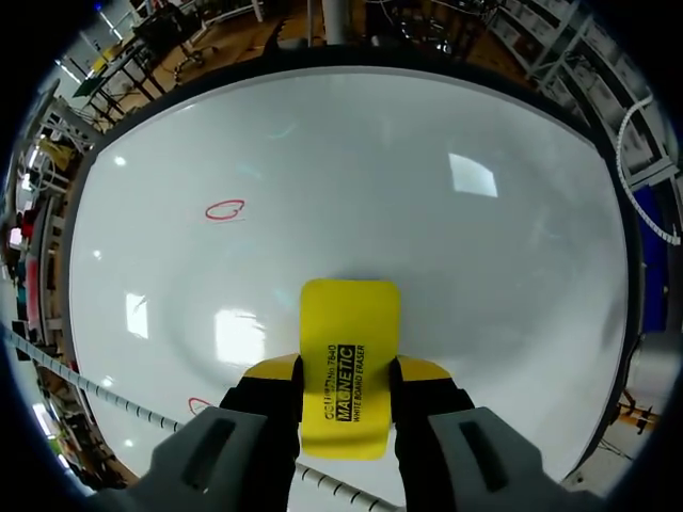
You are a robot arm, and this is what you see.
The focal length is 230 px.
Prompt: Estimate the camera's range to pixel (438, 217). I need it in m. Format: JSON
Response: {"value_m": 0.137}

Prompt: How far is pixel (310, 205) from me, looking through this camera (m)? Format: JSON
Response: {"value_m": 0.141}

Prompt: how far apart pixel (459, 229) and pixel (489, 194)
I need it in m. Format: JSON
Response: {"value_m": 0.042}

Prompt: Does pixel (459, 229) fall at a range of less than 0.2 m from the camera? Format: JSON
Response: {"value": true}

